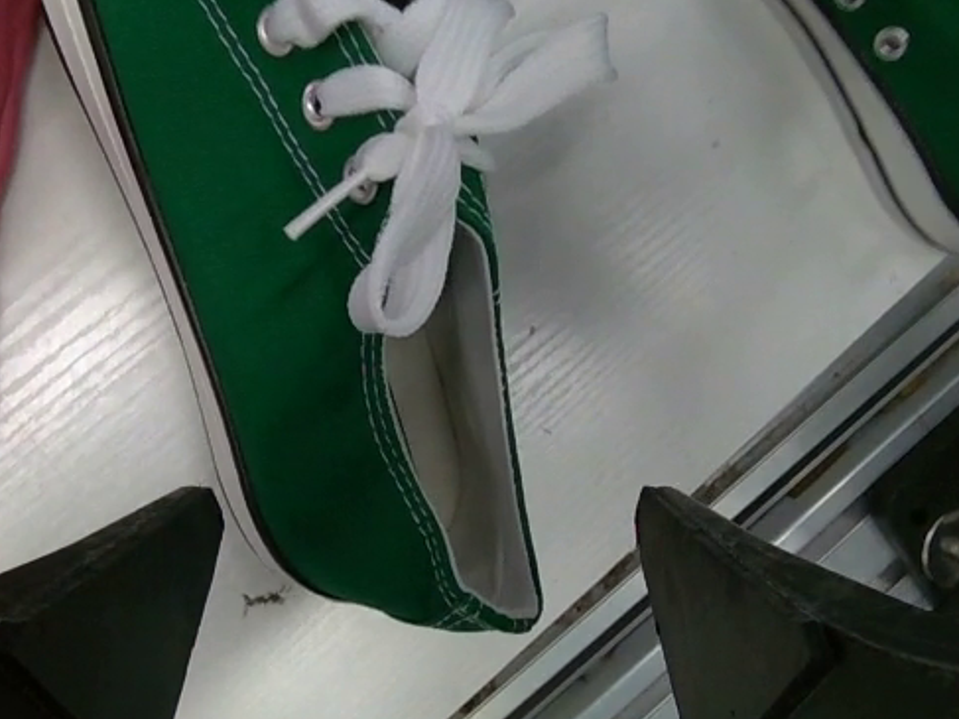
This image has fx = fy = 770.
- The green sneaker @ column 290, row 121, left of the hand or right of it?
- Left.
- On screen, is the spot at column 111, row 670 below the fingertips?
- Yes.
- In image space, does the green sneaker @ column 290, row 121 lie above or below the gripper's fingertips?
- Above.
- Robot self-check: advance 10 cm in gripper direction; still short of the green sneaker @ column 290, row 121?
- No.
